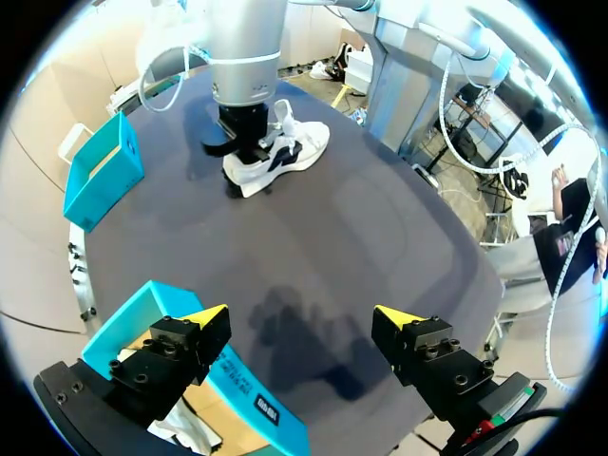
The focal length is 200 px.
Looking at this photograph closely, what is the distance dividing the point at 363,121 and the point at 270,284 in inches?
48.96

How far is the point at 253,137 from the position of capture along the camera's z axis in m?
0.307

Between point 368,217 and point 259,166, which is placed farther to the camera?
point 368,217

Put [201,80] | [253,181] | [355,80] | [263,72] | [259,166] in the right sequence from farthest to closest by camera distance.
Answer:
[355,80] > [201,80] > [253,181] > [259,166] > [263,72]

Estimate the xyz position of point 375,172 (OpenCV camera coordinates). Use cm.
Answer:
(19.4, -15.9, 49.0)

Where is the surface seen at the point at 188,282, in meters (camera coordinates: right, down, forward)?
(-0.237, 0.104, 0.363)

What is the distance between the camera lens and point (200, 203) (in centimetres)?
43.3

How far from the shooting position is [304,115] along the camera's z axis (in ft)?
1.863

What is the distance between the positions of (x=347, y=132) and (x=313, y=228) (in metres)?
0.338

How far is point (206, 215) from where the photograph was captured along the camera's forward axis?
0.423 m

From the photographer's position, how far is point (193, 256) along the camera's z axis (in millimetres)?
385

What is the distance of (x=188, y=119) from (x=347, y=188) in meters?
0.618

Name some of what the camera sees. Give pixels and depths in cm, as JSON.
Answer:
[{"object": "shoe", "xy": [280, 153], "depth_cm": 40.6}]

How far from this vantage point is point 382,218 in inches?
17.30

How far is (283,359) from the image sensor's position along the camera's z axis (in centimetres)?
32.0

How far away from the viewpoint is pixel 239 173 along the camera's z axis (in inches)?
15.06

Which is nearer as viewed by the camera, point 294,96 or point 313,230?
point 313,230

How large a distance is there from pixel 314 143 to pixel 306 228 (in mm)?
210
